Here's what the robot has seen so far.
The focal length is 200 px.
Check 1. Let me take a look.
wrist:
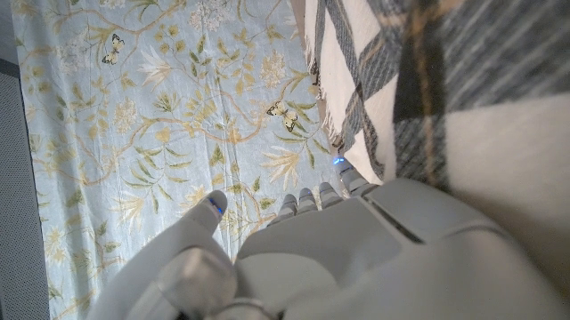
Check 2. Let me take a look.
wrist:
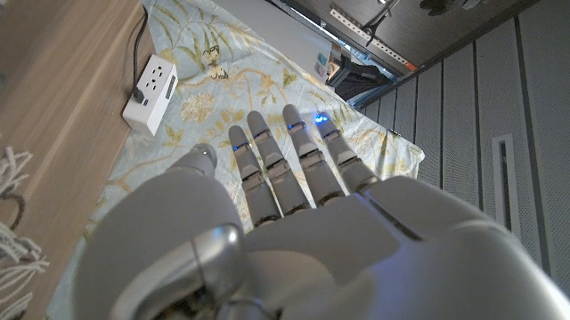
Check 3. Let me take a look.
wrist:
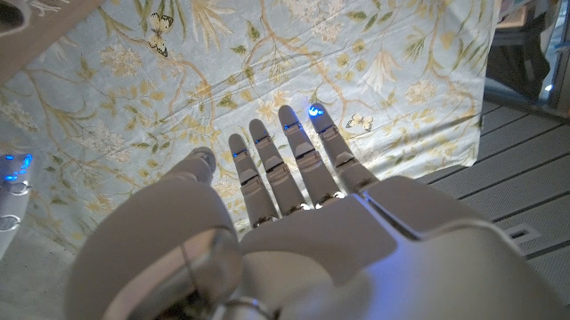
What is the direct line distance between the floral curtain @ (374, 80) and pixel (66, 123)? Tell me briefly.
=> Straight line: 86.8 centimeters.
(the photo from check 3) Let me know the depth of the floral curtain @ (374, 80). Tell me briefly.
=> Around 56.1 centimeters.
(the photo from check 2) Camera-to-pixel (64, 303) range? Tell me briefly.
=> Maybe 34.7 centimeters.
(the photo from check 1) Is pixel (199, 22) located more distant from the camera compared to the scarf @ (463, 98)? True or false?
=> true
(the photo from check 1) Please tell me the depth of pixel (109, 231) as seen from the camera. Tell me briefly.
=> Looks like 53.4 centimeters.
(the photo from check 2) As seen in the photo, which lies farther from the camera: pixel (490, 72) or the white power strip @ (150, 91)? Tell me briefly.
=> Looks like pixel (490, 72).
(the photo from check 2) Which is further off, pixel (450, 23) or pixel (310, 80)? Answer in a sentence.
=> Pixel (450, 23), it's more distant.
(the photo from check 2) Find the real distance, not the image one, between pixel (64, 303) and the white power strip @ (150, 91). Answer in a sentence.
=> It comes to 37.9 centimeters.
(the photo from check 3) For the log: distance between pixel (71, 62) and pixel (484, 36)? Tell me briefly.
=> 105.8 centimeters or so.
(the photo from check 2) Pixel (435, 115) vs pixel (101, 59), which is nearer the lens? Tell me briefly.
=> Closer: pixel (101, 59)
